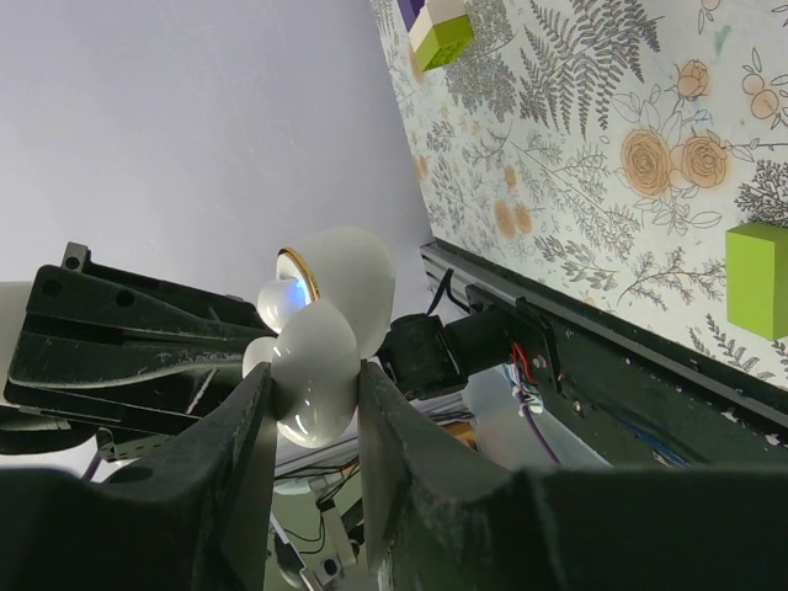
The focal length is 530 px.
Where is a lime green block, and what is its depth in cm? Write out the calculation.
Location: (762, 246)
Opposite edges: (763, 224), (763, 336)
Size in pixels = 336 − 224 = 112 px
Actual size ≈ 5.2 cm
Distance from the camera = focal length × actual size / size in pixels = 530 × 5.2 / 112 = 24.6 cm
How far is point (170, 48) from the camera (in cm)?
75.7
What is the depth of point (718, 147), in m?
0.250
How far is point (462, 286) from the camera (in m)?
0.715
